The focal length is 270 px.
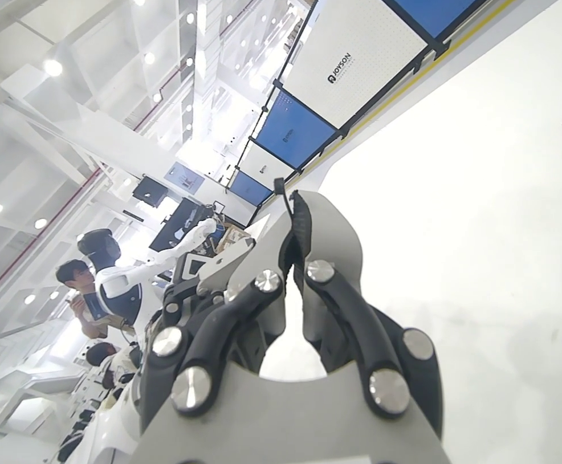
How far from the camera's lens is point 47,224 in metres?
5.818

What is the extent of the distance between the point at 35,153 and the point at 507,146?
23.057ft

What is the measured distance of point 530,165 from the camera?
0.205 metres

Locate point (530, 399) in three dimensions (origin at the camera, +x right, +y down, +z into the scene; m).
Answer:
(0.144, 0.096, 0.144)

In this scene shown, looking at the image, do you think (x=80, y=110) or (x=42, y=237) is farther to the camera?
(x=42, y=237)

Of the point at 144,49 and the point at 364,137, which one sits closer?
the point at 364,137

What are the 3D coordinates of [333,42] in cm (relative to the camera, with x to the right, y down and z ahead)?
(49.4, -174.7, 220.4)

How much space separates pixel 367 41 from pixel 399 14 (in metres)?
0.311

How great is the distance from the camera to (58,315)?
615.6 centimetres

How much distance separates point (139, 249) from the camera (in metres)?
5.972

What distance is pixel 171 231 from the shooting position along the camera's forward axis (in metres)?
4.492

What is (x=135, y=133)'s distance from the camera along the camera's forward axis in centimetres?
507.5

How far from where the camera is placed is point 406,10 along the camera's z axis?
175.6cm

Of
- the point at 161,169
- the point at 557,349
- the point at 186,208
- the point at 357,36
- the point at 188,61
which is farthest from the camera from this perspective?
the point at 188,61

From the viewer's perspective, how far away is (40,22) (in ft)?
12.713

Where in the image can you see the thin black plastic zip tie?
(280, 191)

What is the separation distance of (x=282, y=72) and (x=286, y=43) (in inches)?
184.55

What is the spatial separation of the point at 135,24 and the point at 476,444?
694.3 cm
